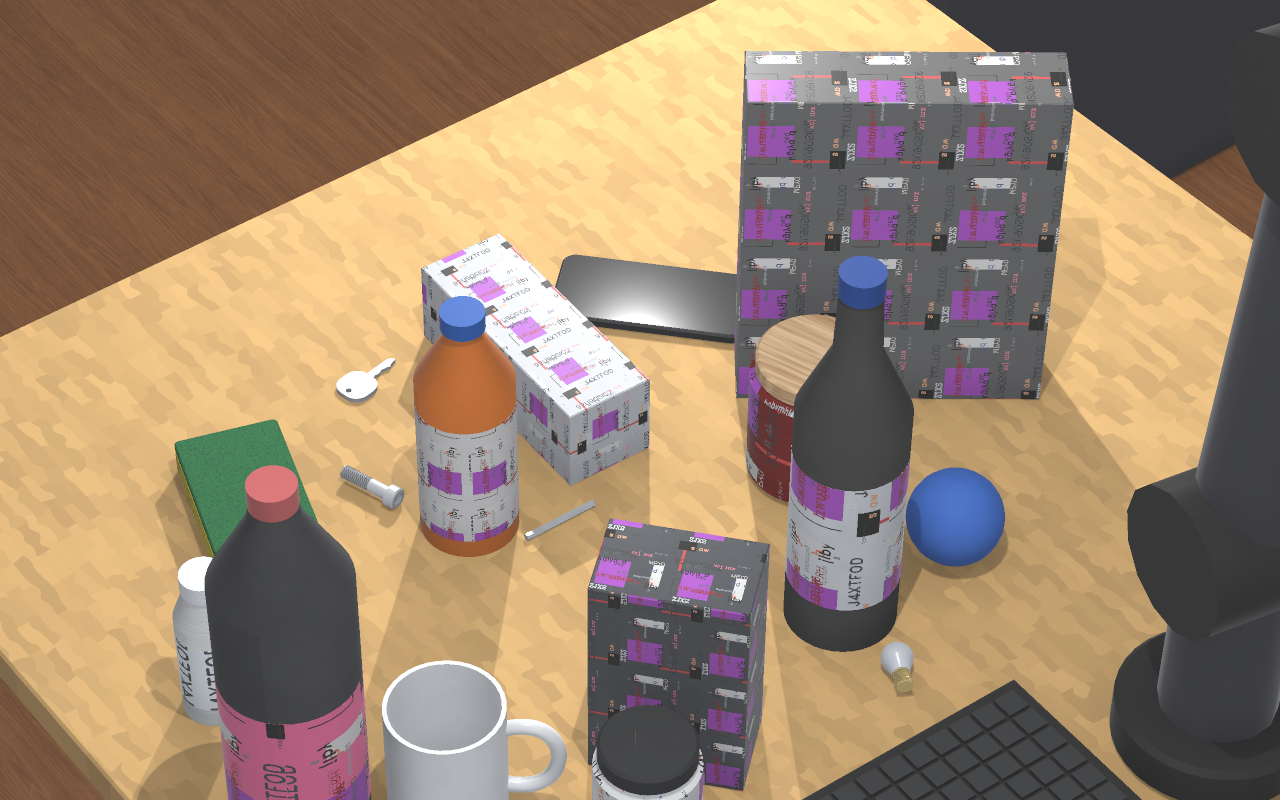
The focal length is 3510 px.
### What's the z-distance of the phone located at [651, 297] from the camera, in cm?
256 centimetres

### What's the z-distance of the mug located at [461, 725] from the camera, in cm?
222 centimetres

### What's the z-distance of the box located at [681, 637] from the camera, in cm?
214 centimetres

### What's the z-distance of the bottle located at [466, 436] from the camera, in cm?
230 centimetres

